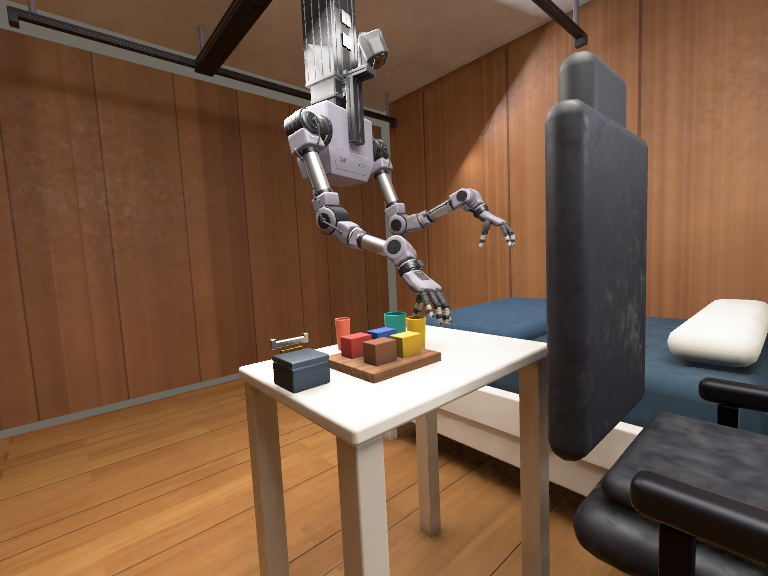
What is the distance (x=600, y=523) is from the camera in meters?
0.687

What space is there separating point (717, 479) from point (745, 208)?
2.031 m

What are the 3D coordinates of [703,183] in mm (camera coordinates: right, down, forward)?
(1840, -602, 2108)

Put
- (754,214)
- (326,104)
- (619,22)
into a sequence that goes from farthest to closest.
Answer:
(619,22) > (754,214) > (326,104)

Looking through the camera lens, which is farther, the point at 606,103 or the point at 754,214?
the point at 754,214

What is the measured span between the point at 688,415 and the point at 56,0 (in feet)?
12.357

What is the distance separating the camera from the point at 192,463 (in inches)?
77.83

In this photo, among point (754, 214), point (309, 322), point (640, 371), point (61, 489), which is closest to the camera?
point (640, 371)

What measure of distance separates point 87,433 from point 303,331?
199.3 cm

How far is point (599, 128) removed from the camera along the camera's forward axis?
72.1 centimetres

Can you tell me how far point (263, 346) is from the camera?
372.3cm

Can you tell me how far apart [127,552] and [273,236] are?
9.276 feet

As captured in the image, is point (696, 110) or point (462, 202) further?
point (696, 110)

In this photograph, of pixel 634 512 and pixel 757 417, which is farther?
pixel 757 417

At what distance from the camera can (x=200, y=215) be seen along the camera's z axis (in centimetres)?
329.2

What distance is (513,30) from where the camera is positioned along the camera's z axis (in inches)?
107.85

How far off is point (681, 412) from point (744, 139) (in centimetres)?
178.2

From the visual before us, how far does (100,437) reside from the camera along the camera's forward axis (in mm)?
2334

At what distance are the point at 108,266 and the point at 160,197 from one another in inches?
27.13

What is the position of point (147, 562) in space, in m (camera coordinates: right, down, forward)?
(-0.858, 0.995, 1.328)

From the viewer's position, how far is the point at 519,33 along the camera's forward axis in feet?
9.124

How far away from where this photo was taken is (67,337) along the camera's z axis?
2719mm

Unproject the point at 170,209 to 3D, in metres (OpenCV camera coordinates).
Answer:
(-1.828, -0.672, 3.134)
